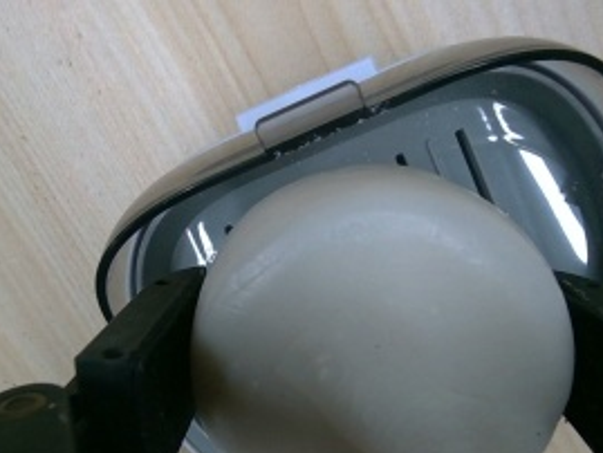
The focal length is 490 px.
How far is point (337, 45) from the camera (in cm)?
14.5
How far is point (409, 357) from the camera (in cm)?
7.3
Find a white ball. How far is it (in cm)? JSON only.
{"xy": [384, 341], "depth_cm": 7.3}
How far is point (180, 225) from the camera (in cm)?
12.8
